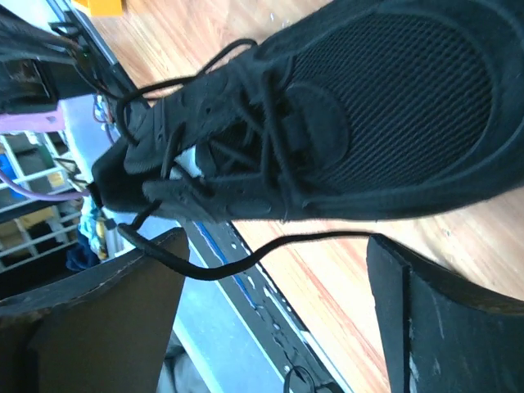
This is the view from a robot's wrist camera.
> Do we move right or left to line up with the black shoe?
right
